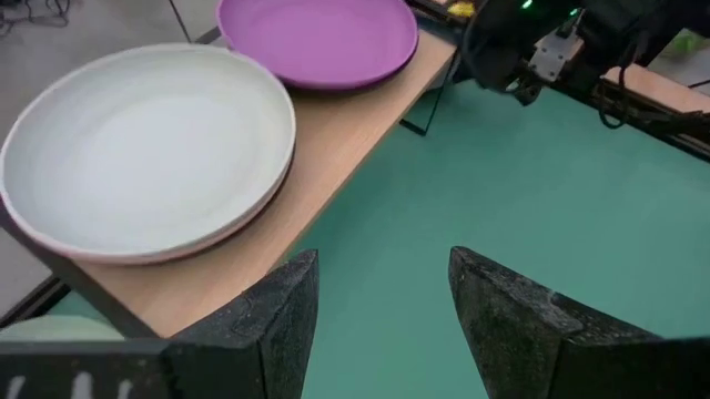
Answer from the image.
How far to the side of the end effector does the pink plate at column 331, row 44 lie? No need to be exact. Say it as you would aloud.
Four centimetres left
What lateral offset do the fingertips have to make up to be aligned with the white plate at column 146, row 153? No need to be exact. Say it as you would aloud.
Seventeen centimetres left
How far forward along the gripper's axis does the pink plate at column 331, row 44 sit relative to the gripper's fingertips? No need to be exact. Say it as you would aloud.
Twenty-nine centimetres
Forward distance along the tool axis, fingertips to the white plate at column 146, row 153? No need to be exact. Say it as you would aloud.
Seventeen centimetres
